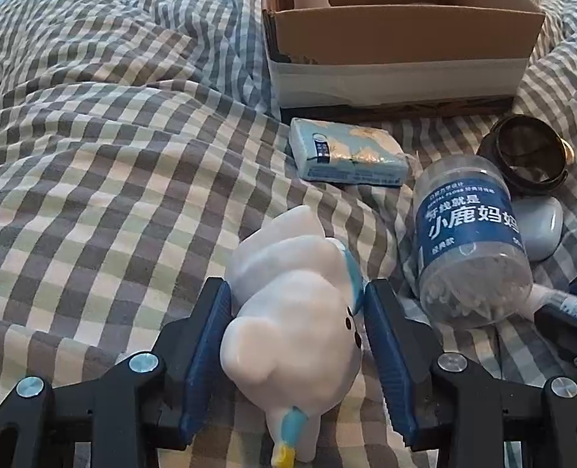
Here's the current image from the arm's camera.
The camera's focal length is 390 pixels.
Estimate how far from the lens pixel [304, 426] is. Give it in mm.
94 mm or so.
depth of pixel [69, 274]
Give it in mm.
Roughly 122 mm from the viewpoint.
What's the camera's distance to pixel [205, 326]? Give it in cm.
Depth: 9.2 cm.
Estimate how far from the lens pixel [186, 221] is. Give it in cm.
Estimated at 15.7 cm.
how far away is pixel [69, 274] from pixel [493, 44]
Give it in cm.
The distance is about 30.0 cm.
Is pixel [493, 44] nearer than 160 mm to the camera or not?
nope
